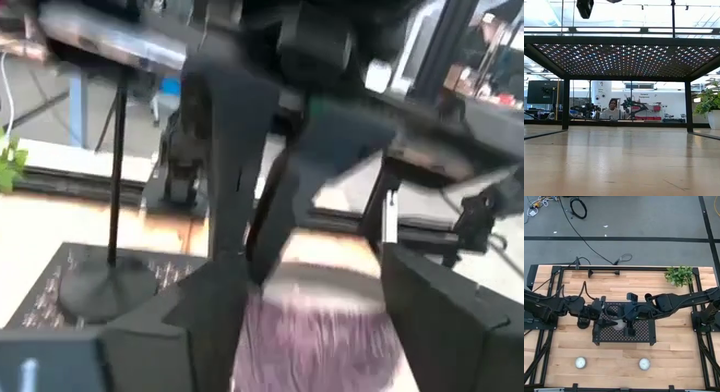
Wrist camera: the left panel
From the end effector fingertips to the black candle stick holder @ <103, 277> it is 21.3 centimetres.
